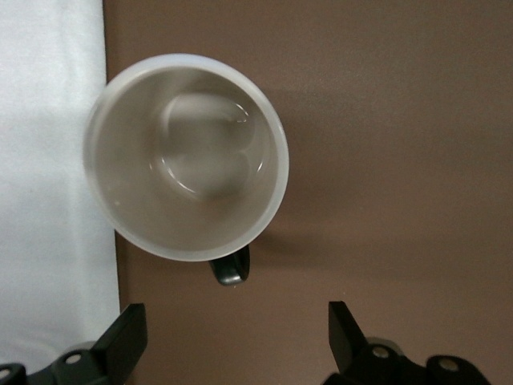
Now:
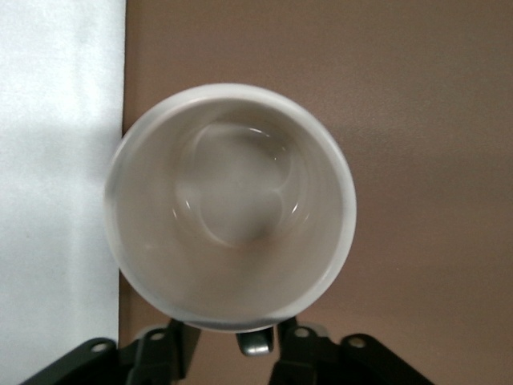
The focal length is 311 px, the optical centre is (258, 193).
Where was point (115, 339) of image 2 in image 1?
[117, 291]
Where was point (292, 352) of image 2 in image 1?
on the gripper
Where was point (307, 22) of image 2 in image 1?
out of view
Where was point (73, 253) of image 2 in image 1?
[74, 220]
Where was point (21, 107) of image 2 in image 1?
[17, 97]
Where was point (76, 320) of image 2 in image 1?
[83, 276]
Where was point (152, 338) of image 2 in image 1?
on the gripper
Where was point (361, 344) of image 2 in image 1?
on the gripper
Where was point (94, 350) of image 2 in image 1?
on the gripper
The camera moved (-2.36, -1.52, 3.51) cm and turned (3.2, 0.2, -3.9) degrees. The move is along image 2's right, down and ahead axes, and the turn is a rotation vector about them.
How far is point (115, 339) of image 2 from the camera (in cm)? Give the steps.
Same point in image 1: (117, 291)
Lens distortion: small
With the camera's turn undone = (117, 291) rotated by (-3.2, -0.2, 3.9) degrees = (106, 300)
Disparity in y = 300 - 339 = -39 px
Pixels from centre = 300 - 193 = 107 px
Depth = (focal length · move down - pixels from centre · move ahead) / disparity = (311 · (-1.52) - 107 · 3.51) / (-39) = (-472.72 - 375.57) / (-39) = -848.29 / (-39) = 21.8 cm
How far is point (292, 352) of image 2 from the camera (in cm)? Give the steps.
Same point in image 1: it moves with the camera, so can't triangulate
Depth by eye ≈ 10.3 cm
